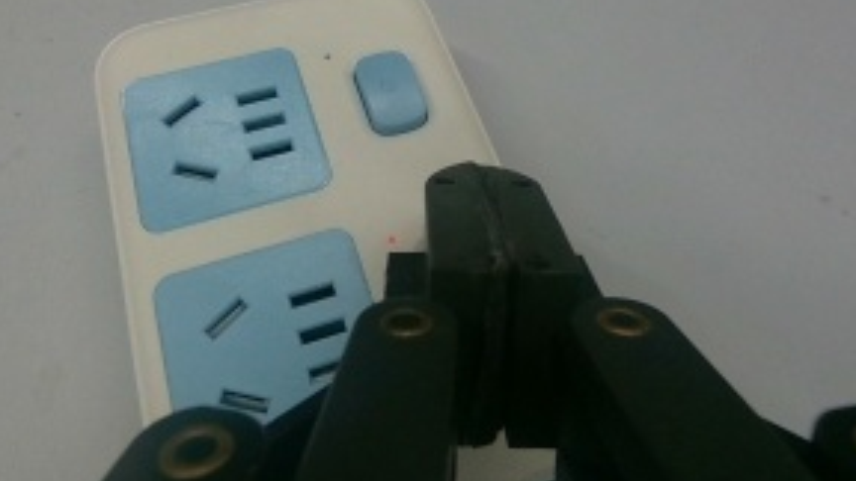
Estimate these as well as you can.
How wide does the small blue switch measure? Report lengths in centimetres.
1.2 centimeters.
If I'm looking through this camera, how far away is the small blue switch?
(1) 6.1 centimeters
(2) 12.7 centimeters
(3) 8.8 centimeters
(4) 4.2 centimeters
2
